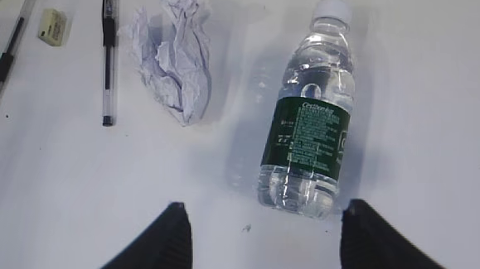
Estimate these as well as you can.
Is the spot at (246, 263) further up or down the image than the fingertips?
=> down
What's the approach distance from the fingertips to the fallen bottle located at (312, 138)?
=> roughly 16.2 centimeters
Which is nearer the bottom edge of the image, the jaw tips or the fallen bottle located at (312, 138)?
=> the jaw tips
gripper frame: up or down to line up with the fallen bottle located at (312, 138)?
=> down
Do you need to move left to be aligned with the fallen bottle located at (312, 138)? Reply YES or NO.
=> NO
